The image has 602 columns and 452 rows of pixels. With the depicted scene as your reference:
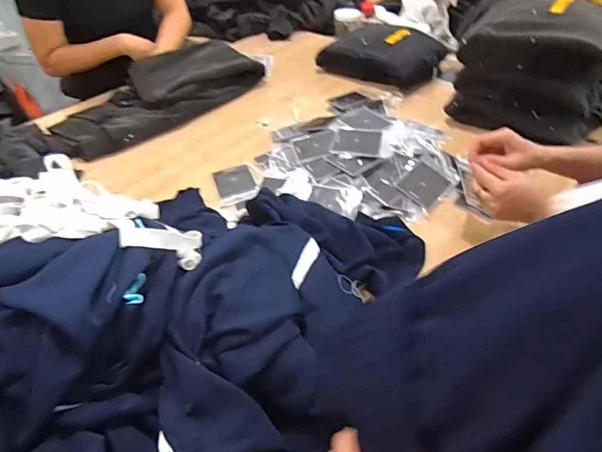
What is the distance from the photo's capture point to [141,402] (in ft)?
1.38

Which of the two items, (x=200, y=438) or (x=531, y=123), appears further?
(x=531, y=123)

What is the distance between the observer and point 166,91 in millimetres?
1017

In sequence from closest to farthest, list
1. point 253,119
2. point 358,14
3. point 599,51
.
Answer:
point 599,51 < point 253,119 < point 358,14

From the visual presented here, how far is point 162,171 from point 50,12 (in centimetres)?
66.3

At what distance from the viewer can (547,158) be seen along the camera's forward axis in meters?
0.62

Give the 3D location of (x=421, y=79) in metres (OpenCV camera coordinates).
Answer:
(0.355, -0.430, 1.177)

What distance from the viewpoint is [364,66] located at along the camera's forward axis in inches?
47.36

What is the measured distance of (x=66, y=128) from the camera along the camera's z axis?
0.97 metres

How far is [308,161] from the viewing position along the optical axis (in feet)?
2.71

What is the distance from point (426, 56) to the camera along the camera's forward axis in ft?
3.79

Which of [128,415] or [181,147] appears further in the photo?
[181,147]

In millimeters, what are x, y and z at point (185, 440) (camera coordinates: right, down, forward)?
(-111, 208, 390)

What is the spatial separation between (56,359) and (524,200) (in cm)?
59.2

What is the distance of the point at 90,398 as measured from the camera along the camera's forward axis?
39.7 cm

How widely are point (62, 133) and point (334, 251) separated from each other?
73.5 cm

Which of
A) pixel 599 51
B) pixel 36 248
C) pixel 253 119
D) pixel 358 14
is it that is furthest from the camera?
pixel 358 14

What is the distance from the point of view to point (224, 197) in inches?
32.75

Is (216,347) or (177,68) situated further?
(177,68)

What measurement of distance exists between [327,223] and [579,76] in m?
0.61

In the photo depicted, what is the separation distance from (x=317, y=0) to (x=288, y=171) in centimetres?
102.2

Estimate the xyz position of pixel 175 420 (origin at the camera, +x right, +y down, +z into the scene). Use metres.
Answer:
(-0.126, 0.195, 0.405)

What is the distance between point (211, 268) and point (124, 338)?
13.9 centimetres
